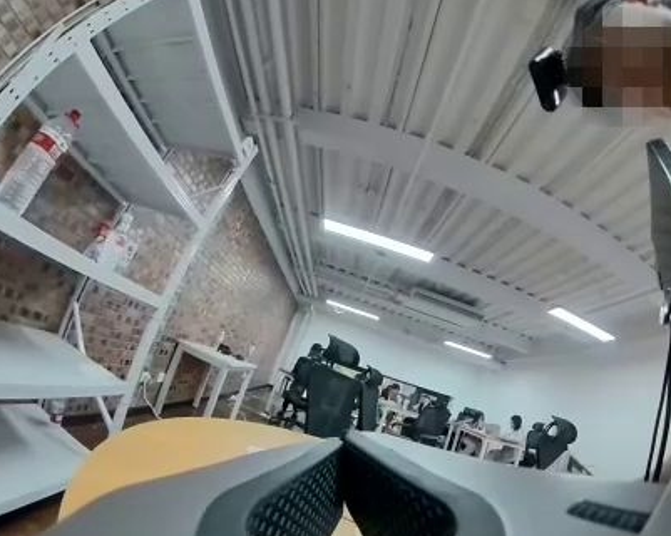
Camera-to-point [444, 340] range?
[A] 4.9 ft [B] 14.1 ft [C] 2.9 ft [D] 8.3 ft
[B]

Checking: how far is point [541, 151] from my camera right now?
[A] 3.4 ft [B] 5.2 ft
[B]

From point [196, 171], how far is point [444, 340]?
[A] 14.7 ft [B] 8.7 ft
[A]

depth of point [255, 409]
[A] 15.5 ft [B] 10.4 ft
[B]

What is the depth value of point [405, 154]?
[A] 1.8 ft [B] 0.9 ft [C] 3.3 ft [D] 6.3 ft
[D]

Is it the case that point [196, 171] is closer to the camera than point [459, 329]?
[A] Yes [B] No
[A]

the depth at point [516, 307]?
[A] 10.3 ft [B] 14.5 ft
[A]

Length of the straight line joining point [516, 307] and point [255, 409]?
[A] 6.2 ft [B] 13.4 ft
[B]

